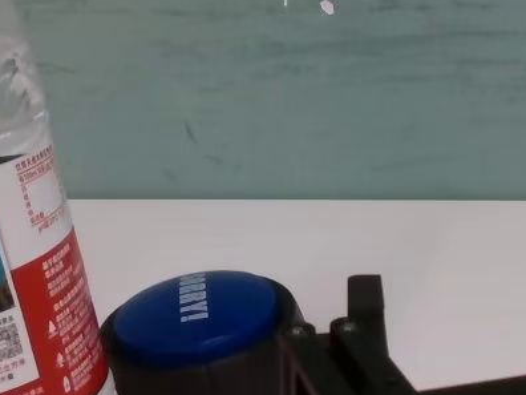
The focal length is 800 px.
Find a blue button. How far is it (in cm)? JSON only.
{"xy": [194, 318], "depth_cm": 30.5}
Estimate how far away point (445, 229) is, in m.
0.462
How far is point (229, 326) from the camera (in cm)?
30.0
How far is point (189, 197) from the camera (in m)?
0.559
